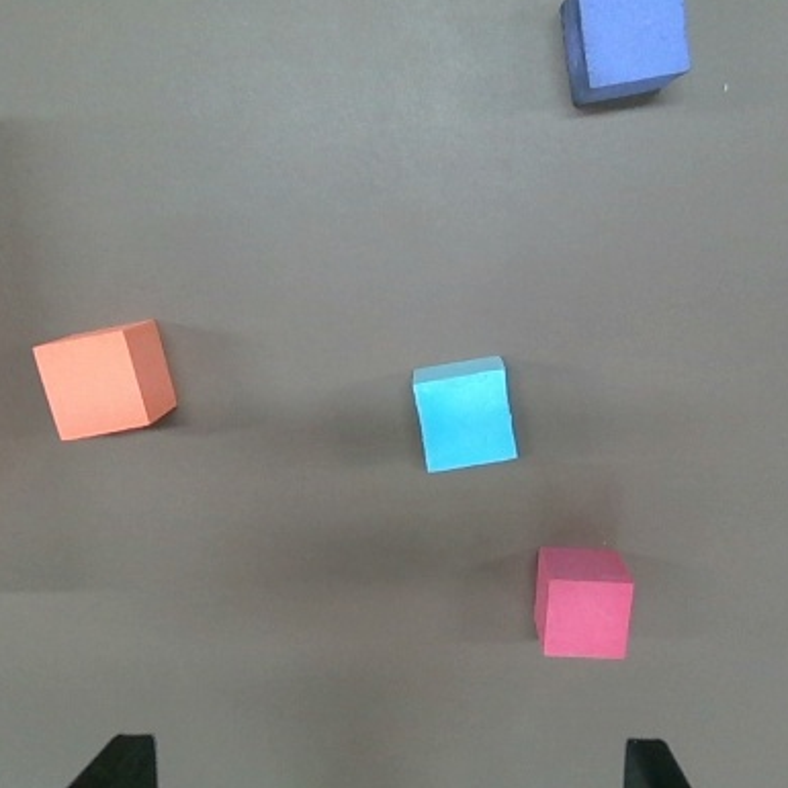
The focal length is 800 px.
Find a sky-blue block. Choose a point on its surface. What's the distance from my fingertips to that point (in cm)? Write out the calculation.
Where the fingertips would meet: pixel (394, 757), depth ≈ 16.4 cm
Sky-blue block: pixel (463, 402), depth ≈ 50.2 cm
Forward = object depth - fingertip depth = 50.2 - 16.4 = 33.8 cm
Right of the fingertips ≈ 2.2 cm
Down from the fingertips ≈ -9.7 cm
Distance = √(forward² + right² + down²) = √(33.8² + 2.2² + (-9.7)²) = 35.2 cm
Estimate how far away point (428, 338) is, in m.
0.554
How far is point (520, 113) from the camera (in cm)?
51.3
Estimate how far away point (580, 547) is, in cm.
60.0
